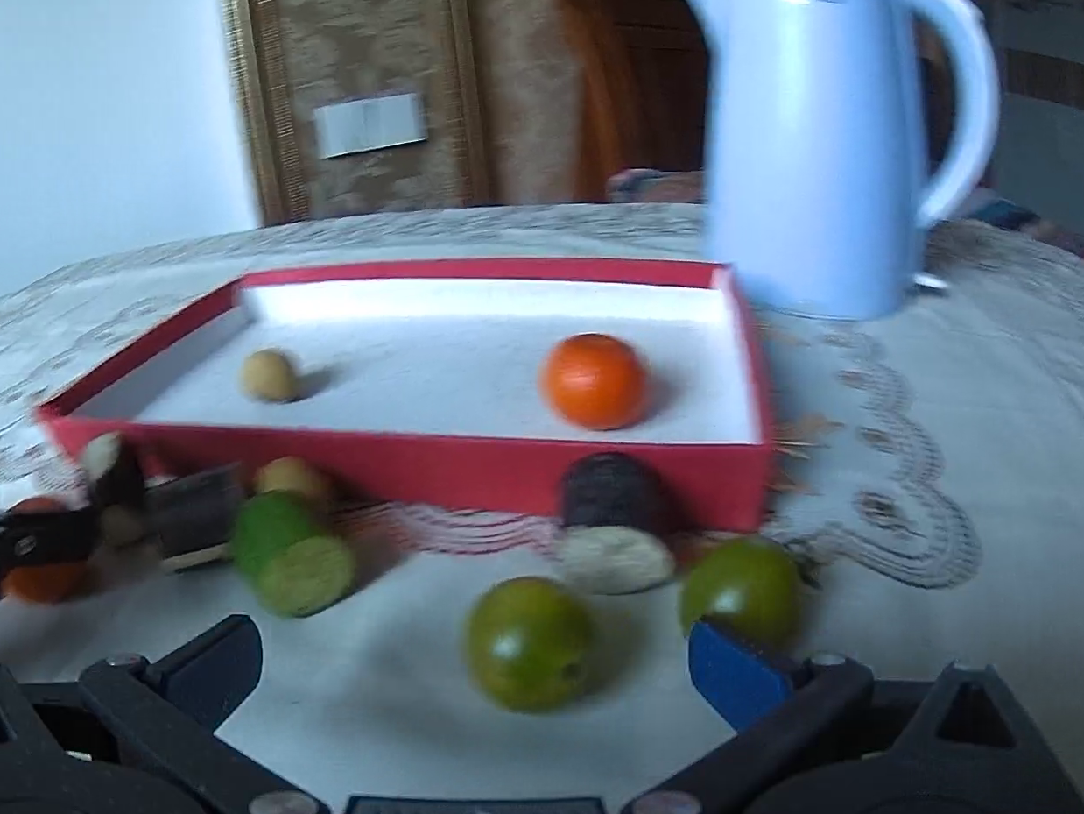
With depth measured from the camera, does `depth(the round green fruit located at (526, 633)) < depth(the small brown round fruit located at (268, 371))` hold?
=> Yes
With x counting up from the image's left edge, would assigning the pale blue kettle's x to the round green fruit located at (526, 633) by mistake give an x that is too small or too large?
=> Too large
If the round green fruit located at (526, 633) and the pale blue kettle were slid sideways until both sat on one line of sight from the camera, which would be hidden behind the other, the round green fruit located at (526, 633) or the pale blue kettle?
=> The pale blue kettle
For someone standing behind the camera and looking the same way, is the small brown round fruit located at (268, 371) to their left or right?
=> Left
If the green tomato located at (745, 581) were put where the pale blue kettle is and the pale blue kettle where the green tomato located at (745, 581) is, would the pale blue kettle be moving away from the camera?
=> No
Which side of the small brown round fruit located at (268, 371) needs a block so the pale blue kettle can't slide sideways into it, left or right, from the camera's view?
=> Right
